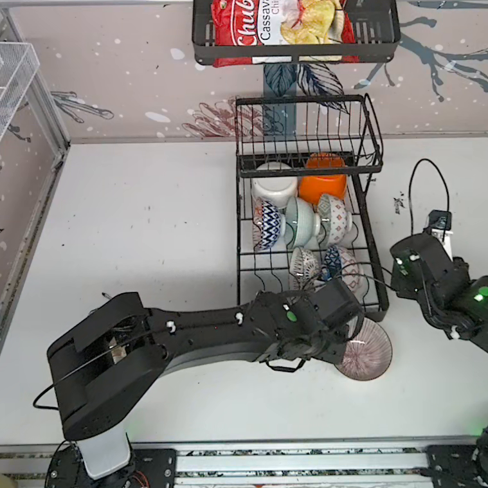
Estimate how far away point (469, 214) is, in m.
1.081
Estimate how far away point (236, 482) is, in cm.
74.5
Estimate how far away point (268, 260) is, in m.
0.980
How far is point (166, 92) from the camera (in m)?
1.171
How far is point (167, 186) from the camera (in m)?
1.139
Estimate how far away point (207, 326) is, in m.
0.525
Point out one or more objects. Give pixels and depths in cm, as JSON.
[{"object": "orange plastic bowl", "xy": [310, 188], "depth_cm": 105.3}, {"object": "white ceramic bowl", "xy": [276, 182], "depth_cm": 104.2}, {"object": "red cassava chips bag", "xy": [249, 9], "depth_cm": 89.4}]
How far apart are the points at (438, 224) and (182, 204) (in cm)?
60.5
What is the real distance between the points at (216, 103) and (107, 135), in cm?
31.9
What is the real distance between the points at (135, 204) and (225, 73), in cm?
38.3
